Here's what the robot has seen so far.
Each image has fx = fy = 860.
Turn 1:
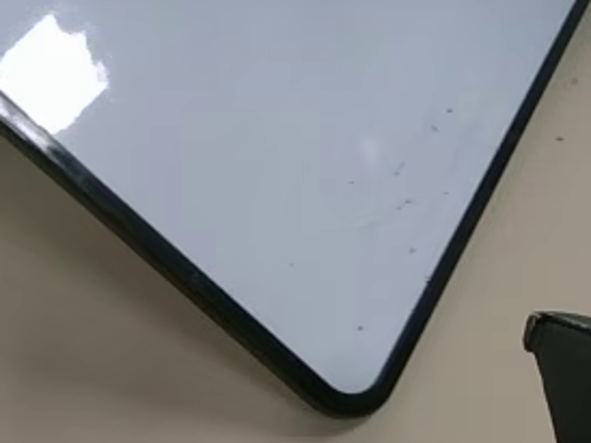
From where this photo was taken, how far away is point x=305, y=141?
about 0.197 m
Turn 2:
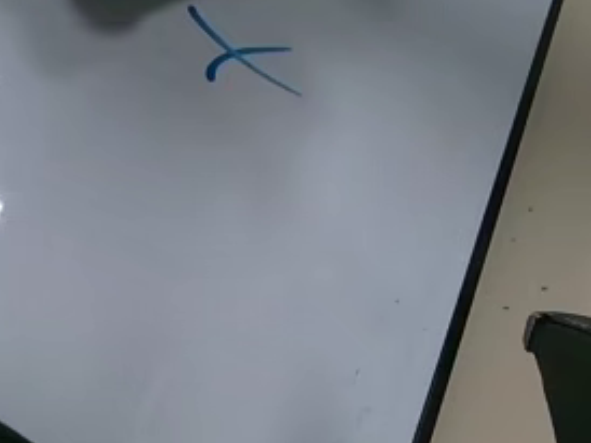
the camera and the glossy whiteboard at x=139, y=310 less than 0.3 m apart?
yep
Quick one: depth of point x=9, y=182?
about 0.178 m
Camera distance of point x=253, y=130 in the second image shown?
about 0.224 m
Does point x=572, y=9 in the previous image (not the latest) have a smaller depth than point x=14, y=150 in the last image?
nope
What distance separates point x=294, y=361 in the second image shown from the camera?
about 0.201 m
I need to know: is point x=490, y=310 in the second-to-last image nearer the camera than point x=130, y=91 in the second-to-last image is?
nope
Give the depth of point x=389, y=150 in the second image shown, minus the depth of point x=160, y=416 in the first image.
0.065 m
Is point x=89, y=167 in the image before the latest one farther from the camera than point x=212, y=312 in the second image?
nope
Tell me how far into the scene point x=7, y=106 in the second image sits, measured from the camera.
about 0.185 m
